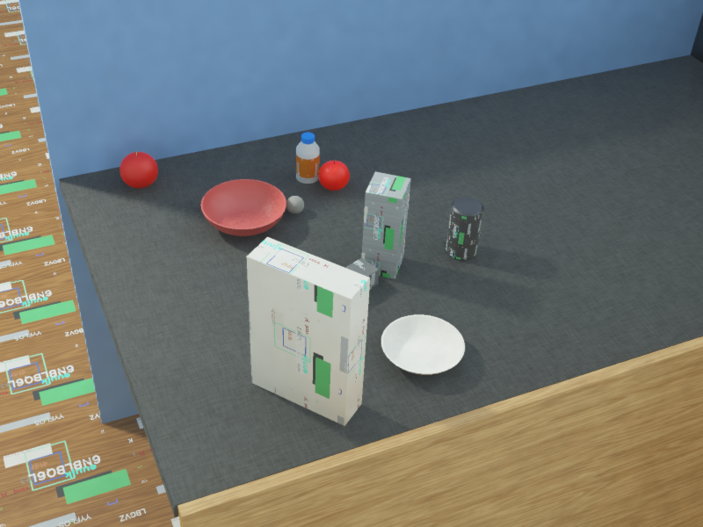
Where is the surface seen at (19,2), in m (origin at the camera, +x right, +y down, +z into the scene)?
(-0.657, -0.518, 1.876)

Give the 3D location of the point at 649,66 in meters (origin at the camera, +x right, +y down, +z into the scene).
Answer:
(0.846, -0.559, 2.684)

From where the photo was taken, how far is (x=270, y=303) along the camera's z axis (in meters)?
1.54

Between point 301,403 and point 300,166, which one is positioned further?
point 300,166

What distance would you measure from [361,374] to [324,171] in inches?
25.67

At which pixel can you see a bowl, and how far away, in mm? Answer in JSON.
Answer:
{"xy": [243, 206], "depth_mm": 2088}

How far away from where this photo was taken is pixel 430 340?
5.869 feet

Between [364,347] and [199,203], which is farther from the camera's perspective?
[199,203]

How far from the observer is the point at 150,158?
6.918 ft

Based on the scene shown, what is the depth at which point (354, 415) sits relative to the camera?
64.75 inches

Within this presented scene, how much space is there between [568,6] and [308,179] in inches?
34.03

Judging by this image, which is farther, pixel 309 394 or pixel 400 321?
pixel 400 321

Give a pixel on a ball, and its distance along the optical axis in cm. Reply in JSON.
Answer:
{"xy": [294, 205], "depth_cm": 205.7}

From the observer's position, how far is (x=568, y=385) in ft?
5.02

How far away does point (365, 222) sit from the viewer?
1.86m

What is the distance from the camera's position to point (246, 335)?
1785 mm

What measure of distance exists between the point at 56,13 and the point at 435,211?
89.8cm

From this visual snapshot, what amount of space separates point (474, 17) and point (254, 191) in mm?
734

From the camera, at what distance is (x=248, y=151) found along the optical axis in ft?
7.44
